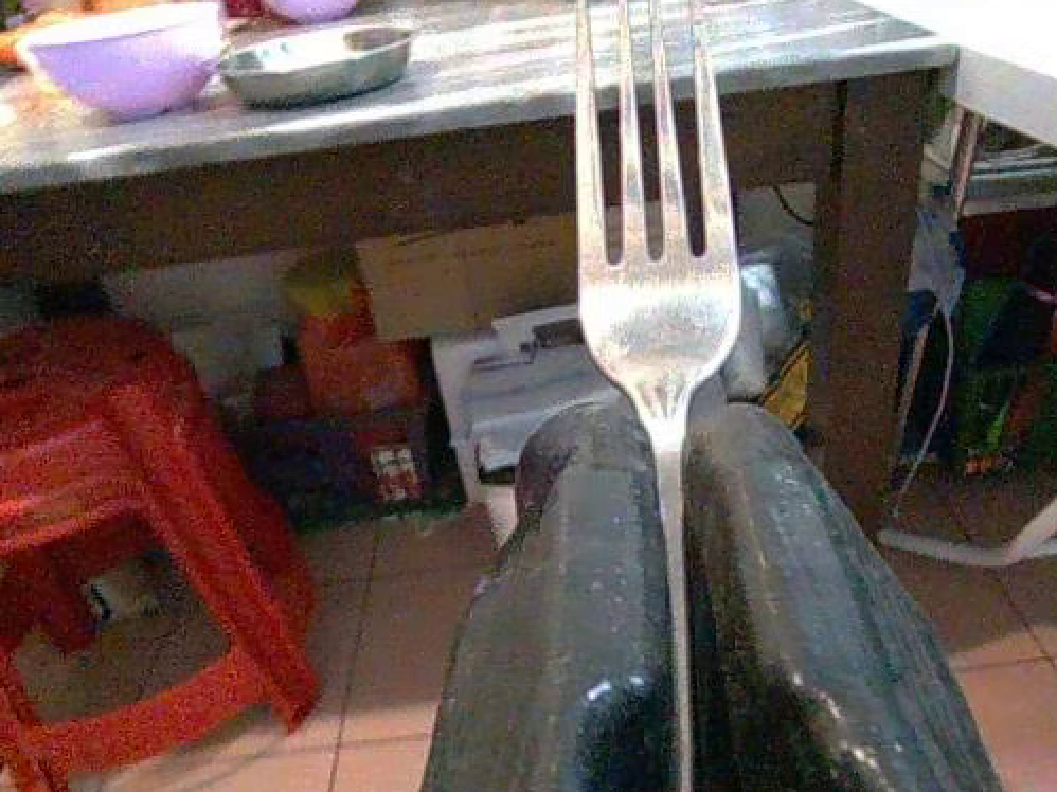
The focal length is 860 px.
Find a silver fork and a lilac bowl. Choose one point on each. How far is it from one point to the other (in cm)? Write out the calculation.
Silver fork: pixel (657, 318), depth ~ 11.5 cm
Lilac bowl: pixel (136, 64), depth ~ 61.5 cm
Gap across the image ~ 40.1 cm
Depth gap = 61.5 - 11.5 = 50.0 cm
Distance = sqrt(gap across the image**2 + depth gap**2) = sqrt(40.1**2 + 50.0**2) = 64.1 cm
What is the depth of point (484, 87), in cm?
60.2
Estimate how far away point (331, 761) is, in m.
0.981
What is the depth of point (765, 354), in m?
1.136
